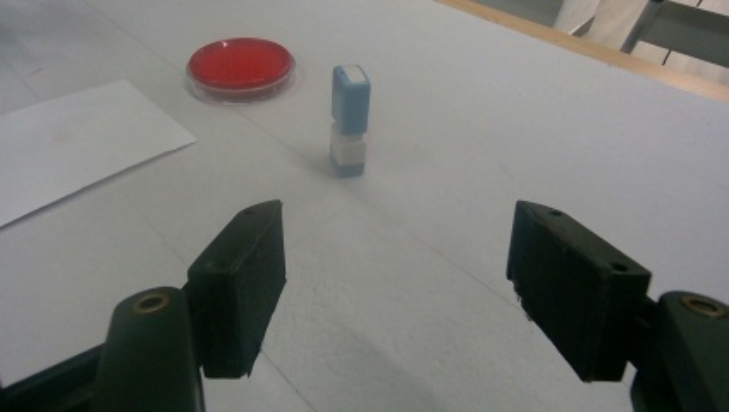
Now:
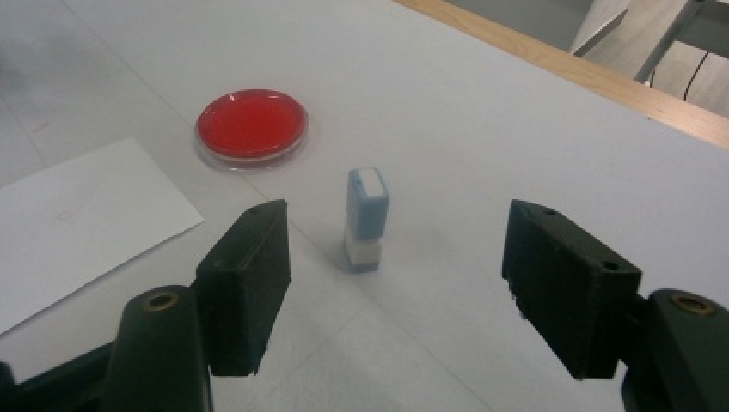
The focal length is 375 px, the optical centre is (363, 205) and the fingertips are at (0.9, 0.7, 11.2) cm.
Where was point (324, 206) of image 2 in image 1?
[310, 130]
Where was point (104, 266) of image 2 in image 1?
[100, 174]
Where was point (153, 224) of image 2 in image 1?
[148, 143]
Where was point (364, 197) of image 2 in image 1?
[347, 83]
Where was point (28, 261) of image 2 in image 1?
[26, 171]
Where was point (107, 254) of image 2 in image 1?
[104, 166]
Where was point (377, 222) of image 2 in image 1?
[360, 113]
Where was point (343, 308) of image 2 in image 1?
[332, 202]
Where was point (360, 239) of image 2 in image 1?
[344, 134]
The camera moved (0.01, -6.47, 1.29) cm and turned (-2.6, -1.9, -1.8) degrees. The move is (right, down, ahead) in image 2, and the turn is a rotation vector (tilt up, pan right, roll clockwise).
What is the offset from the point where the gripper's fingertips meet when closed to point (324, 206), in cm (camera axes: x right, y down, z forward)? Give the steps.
Match in image 1: (310, 130)
Lens distortion: small
Without the rotation = (310, 130) rotated by (2.6, 1.9, 1.8) degrees = (325, 111)
Shift in y = 111 − 206 = -95 px
Pixels from centre = 111 − 205 = -94 px
Depth = (focal length × move down − pixels from centre × move ahead) ÷ shift = (375 × (-6.47) − (-94) × 1.29) ÷ (-95) = (-2426.25 − (-121.26)) ÷ (-95) = -2304.99 ÷ (-95) = 24.3 cm
Right of the camera = (x − centre x) × depth ÷ focal length = (324 − 363) × 24.3 ÷ 375 = -2.5 cm
Down from the camera = (y − centre y) × depth ÷ focal length = (206 − 205) × 24.3 ÷ 375 = 0.1 cm
From the fingertips = (right, down, depth) − fingertips = (-2.5, 0.1, 24.3) − (0.9, 0.7, 11.2) = (-3.4, -0.6, 13.1) cm
Would closing now pinch that exact spot? no
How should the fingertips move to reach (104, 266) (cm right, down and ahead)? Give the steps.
Match in image 1: (100, 174)
Lens distortion: small
Without the rotation = (100, 174) rotated by (2.6, 1.9, 1.8) degrees = (118, 150)
Shift in y = 150 − 266 = -116 px
Pixels from centre = 150 − 205 = -55 px
Depth = (focal length × move down − pixels from centre × move ahead) ÷ shift = (375 × (-6.47) − (-55) × 1.29) ÷ (-116) = (-2426.25 − (-70.95)) ÷ (-116) = -2355.3 ÷ (-116) = 20.3 cm
Right of the camera ≈ -14.2 cm
Down from the camera ≈ 3.4 cm
From the fingertips = (right, down, depth) − fingertips = (-14.2, 3.4, 20.3) − (0.9, 0.7, 11.2) = (-15.1, 2.7, 9.1) cm
Would closing now pinch that exact spot? no
